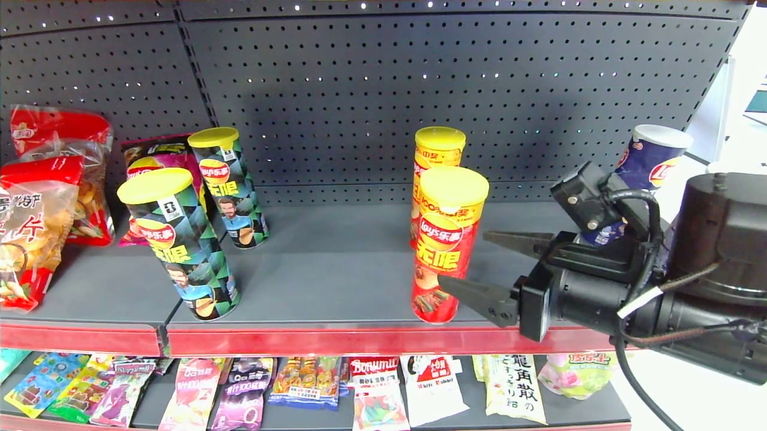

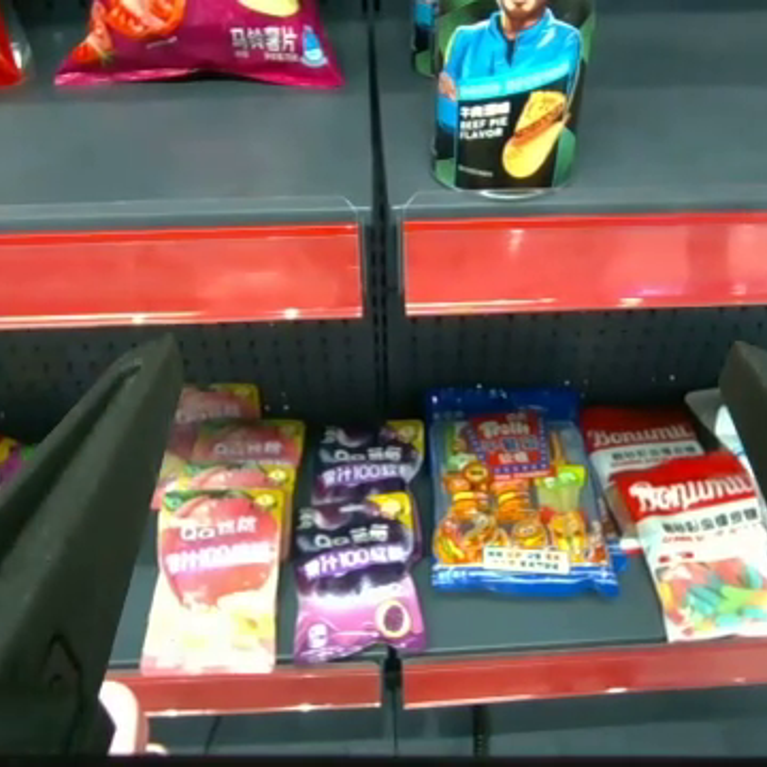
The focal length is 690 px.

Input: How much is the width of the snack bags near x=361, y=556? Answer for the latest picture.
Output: approx. 11.8 cm
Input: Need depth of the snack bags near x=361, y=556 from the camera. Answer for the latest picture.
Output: approx. 62.7 cm
